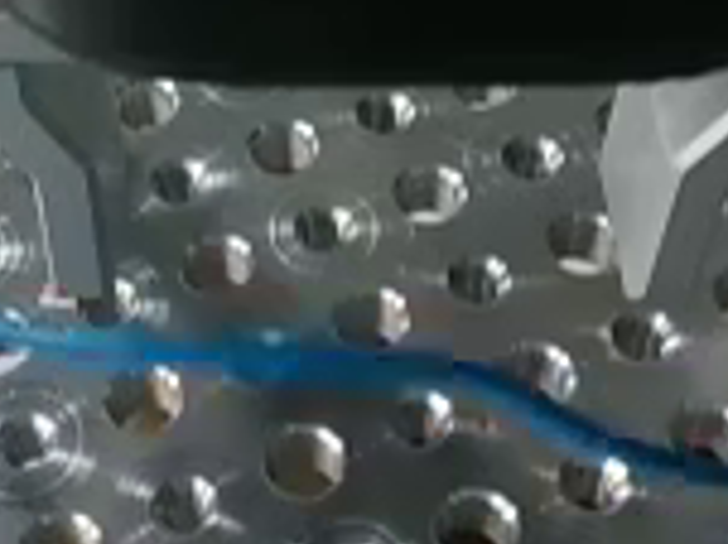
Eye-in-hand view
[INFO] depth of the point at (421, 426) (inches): 7
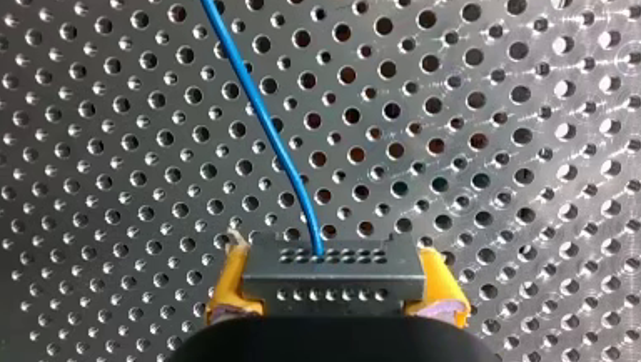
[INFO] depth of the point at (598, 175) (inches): 10
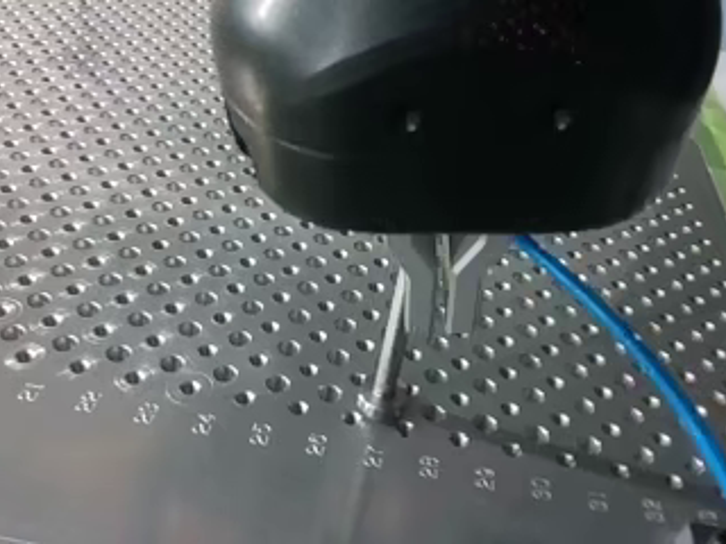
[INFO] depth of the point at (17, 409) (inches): 9
